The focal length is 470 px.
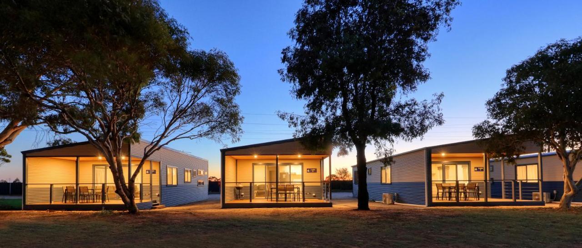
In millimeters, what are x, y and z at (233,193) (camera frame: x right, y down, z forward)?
(-2574, 3128, 21125)

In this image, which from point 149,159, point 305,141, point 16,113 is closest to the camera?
point 16,113

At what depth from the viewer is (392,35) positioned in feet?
49.2

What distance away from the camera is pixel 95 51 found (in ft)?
38.2

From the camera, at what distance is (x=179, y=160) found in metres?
24.3

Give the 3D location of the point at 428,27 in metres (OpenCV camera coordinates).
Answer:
(4.44, -3.10, 15.11)

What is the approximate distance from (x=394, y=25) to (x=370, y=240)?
24.1 feet

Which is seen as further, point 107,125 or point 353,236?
point 107,125

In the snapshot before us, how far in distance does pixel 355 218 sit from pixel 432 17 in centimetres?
692

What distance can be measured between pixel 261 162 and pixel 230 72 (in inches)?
287

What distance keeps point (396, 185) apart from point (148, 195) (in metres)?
11.4

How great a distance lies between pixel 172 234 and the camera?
10.8 metres

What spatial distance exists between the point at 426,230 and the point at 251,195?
8.38 m

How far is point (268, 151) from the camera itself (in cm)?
1859

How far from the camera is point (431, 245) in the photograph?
9.62m

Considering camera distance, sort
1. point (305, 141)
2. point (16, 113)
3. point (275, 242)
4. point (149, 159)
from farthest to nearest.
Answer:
point (149, 159) > point (305, 141) > point (16, 113) > point (275, 242)

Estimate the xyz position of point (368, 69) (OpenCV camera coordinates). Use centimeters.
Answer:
(239, -167, 1437)

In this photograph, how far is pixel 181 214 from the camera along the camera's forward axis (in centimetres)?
1511

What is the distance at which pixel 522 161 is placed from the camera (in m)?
24.0

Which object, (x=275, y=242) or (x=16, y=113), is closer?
(x=275, y=242)

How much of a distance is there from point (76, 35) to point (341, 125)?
26.9 feet

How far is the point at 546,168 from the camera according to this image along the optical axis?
23031mm

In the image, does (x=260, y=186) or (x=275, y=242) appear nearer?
(x=275, y=242)
